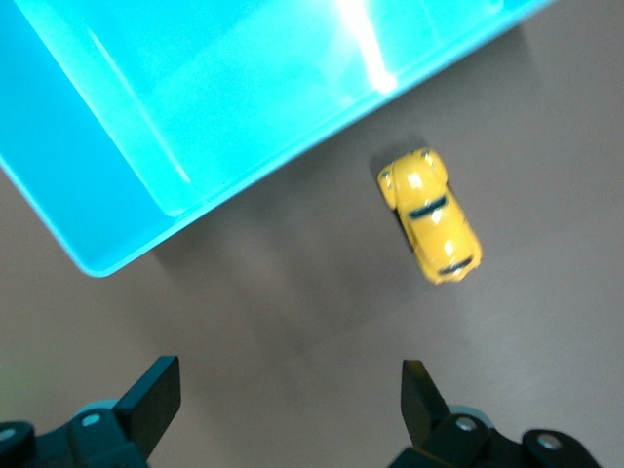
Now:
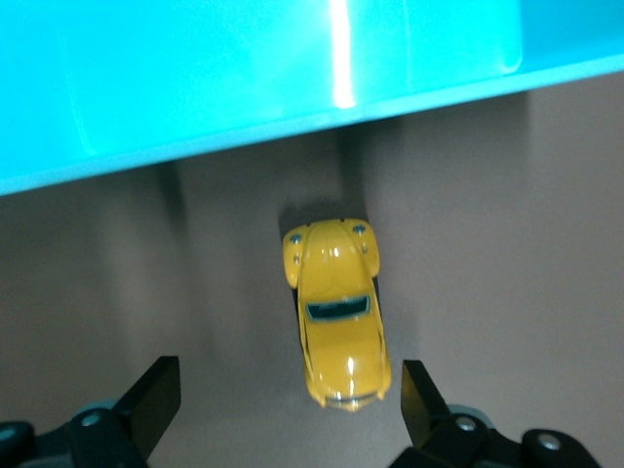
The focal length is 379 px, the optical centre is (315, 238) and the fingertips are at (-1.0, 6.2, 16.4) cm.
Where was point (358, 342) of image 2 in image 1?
[448, 224]
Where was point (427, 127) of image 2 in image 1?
[452, 70]
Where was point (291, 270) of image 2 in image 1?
[389, 196]
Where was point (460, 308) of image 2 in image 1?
[515, 184]
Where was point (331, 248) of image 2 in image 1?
[411, 172]
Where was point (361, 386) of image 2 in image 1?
[459, 256]
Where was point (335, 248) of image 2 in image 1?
[414, 171]
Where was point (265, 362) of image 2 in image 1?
[389, 268]
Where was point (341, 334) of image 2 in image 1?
[435, 223]
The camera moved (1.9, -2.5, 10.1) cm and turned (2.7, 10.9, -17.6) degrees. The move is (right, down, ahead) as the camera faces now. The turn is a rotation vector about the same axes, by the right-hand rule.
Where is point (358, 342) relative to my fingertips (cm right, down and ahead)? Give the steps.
Same point in image 1: (448, 224)
Lens distortion: small
With the camera's turn undone = (448, 224) rotated by (-2.7, -10.9, 17.6) degrees = (368, 270)
Disparity in y = 270 - 342 = -72 px
Pixels from centre = 270 - 238 = 32 px
Depth = (focal length × move down - pixels from centre × move ahead) / disparity = (379 × (-2.5) - 32 × 10.1) / (-72) = (-947.5 - 323.2) / (-72) = -1270.7 / (-72) = 17.6 cm
Right of the camera = (x - centre x) × depth / focal length = (358 - 315) × 17.6 / 379 = 2.0 cm
Down from the camera = (y - centre y) × depth / focal length = (342 - 238) × 17.6 / 379 = 4.8 cm
Offset = (right, down, depth) - fingertips = (2.0, 4.8, 17.6) - (-1.0, 6.2, 16.4) = (3.0, -1.4, 1.2) cm
Between the fingers? maybe
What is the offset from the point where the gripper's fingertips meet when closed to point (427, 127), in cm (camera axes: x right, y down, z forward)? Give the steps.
Same point in image 1: (452, 70)
Lens distortion: small, but the parallax is too slight for a reliable depth
Depth ≈ 19.2 cm
Right of the camera = (x - centre x) × depth / focal length = (427 - 315) × 19.2 / 379 = 5.7 cm
Down from the camera = (y - centre y) × depth / focal length = (127 - 238) × 19.2 / 379 = -5.6 cm
Offset = (right, down, depth) - fingertips = (5.7, -5.6, 19.2) - (-1.0, 6.2, 16.4) = (6.7, -11.8, 2.8) cm
Between the fingers? no
